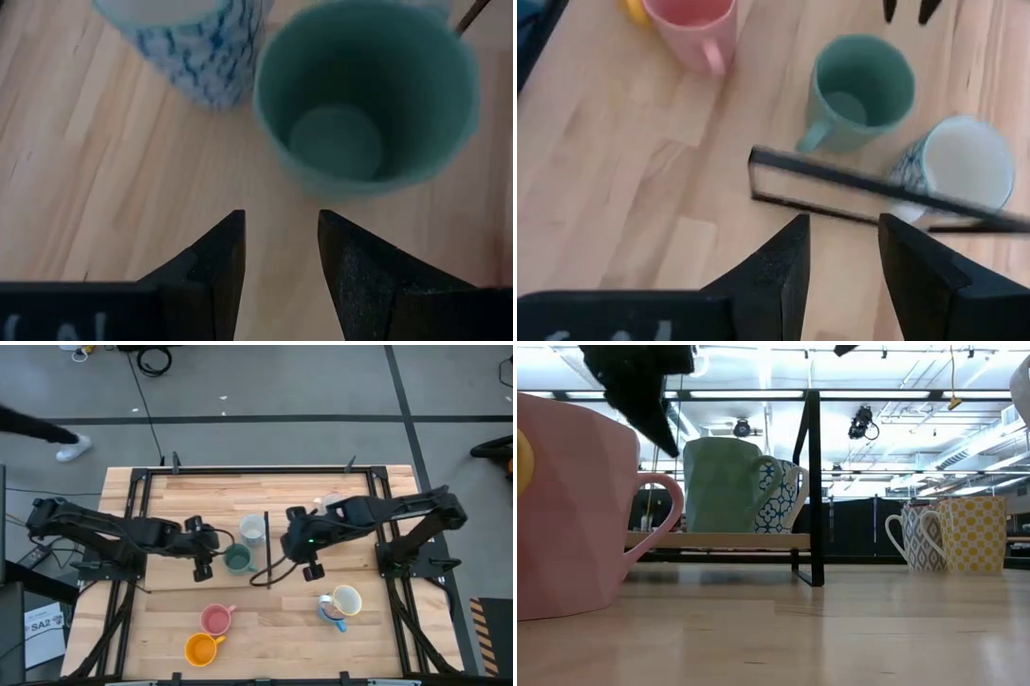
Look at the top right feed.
Is the patterned mug located at (x=956, y=171) on the gripper's right or left side? Tell me briefly.
right
Is the thin black bar located at (x=887, y=194) on the gripper's right or left side? Tell me briefly.
right
Is the teal mug located at (x=860, y=90) on the gripper's right or left side? Tell me briefly.
right
How far does the hand need to go straight ahead to be even with the teal mug located at (x=860, y=90)? Tell me briefly.
Approx. 27.8 cm.
To get the teal mug located at (x=860, y=90) straight ahead of the gripper, up or down in its camera view? Tell me briefly.
Up in the wrist-cam view.
How far is it, along the gripper's heading, from the fingertips to the thin black bar located at (x=887, y=194)? Tell me briefly.
The thin black bar located at (x=887, y=194): 8.3 cm.
